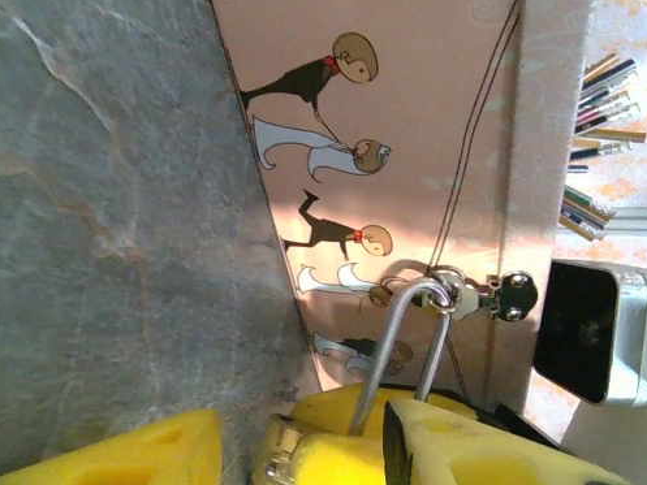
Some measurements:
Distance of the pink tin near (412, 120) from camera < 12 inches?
Yep.
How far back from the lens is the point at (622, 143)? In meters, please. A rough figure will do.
0.34 meters.
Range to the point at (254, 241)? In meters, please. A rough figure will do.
0.15 meters.
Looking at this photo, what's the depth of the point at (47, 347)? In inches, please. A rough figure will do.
3 inches.
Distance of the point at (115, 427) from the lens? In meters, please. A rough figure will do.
0.09 meters.
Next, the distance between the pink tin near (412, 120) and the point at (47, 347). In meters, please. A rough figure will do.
0.09 meters.
